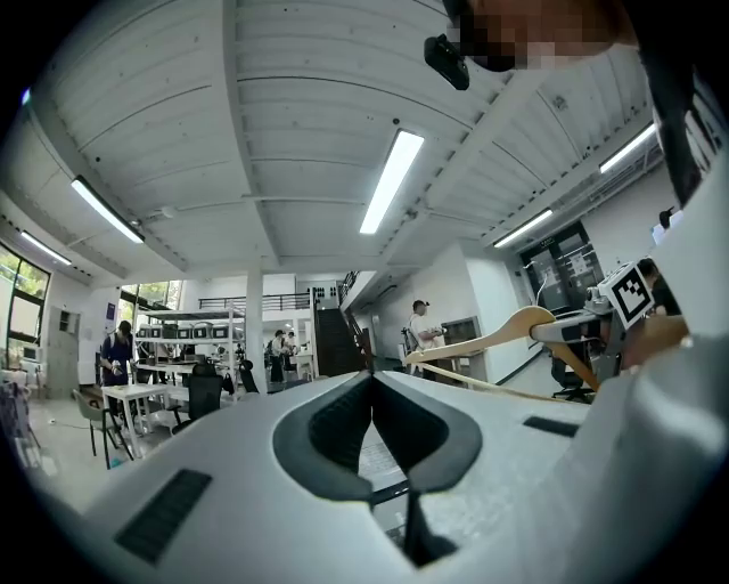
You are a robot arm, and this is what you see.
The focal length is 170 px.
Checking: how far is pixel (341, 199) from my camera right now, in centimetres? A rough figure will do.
It's 164 centimetres away.
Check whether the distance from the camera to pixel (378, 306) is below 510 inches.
yes
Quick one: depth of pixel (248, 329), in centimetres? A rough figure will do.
That's 237 centimetres.
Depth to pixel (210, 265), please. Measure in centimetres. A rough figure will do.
Estimated at 244 centimetres.
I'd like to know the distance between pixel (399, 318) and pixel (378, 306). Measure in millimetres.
1071 millimetres
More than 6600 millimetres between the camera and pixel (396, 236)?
no
